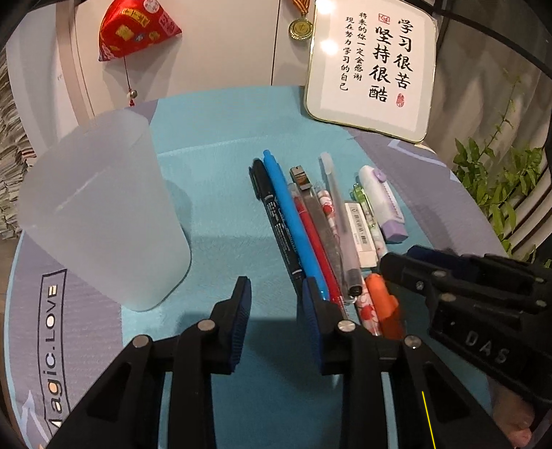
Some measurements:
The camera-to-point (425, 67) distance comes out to 0.21 meters.
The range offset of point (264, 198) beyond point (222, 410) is 0.08 meters.
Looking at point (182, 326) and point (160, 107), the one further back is point (160, 107).
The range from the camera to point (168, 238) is 0.11 meters.
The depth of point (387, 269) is 0.13 meters.
